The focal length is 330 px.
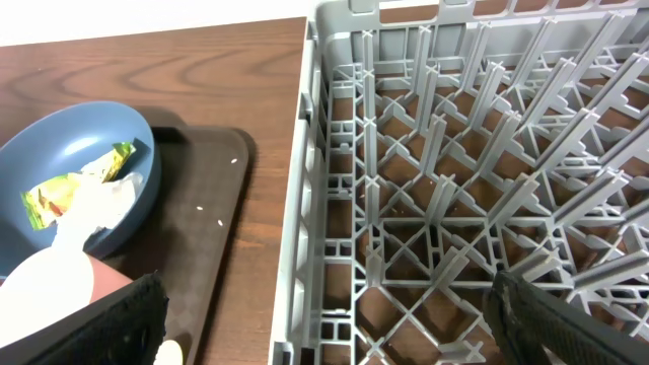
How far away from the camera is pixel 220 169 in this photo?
36.7 centimetres

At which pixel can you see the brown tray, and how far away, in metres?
(219, 193), 0.352 metres

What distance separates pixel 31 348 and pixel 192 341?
0.257 m

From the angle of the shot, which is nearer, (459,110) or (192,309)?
(192,309)

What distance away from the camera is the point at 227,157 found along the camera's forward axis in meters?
0.373

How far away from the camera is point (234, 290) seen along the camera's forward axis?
0.988 feet

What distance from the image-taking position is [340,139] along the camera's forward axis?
34.8 centimetres

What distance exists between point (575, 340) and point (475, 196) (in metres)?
0.261

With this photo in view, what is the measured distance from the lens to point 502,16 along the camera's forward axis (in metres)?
0.338

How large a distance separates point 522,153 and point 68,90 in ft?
1.942

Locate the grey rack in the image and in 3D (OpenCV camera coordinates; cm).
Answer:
(426, 152), at (9.3, -2.5, 29.0)

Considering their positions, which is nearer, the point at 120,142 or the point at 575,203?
the point at 575,203

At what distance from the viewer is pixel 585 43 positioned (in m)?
0.351

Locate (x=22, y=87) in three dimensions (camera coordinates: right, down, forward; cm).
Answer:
(-45.0, -14.1, 49.2)

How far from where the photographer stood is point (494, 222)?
0.910ft

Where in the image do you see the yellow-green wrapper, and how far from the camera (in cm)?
(56,193), 34.1 cm

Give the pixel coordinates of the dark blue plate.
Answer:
[42, 152]

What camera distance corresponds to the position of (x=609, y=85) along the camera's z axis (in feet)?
0.927

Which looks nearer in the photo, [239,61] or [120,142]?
[120,142]

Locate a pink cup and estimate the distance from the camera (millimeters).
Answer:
[56,289], 225 millimeters

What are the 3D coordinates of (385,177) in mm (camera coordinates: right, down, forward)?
(64, -3, 329)

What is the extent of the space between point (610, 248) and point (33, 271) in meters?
0.426
